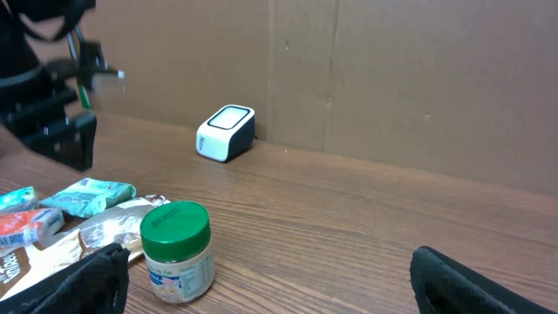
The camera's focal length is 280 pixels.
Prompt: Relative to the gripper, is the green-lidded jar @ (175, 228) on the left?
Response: Yes.

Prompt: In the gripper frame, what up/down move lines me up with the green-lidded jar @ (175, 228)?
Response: The gripper should go 0.103 m down.

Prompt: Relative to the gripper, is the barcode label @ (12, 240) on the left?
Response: Yes.

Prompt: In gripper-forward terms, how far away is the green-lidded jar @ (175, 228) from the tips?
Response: Something like 0.143 m.

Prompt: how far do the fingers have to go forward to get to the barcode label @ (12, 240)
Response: 0.190 m forward.

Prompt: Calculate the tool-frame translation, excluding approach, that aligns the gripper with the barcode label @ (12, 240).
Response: Go 0.318 m left and 0.161 m down.

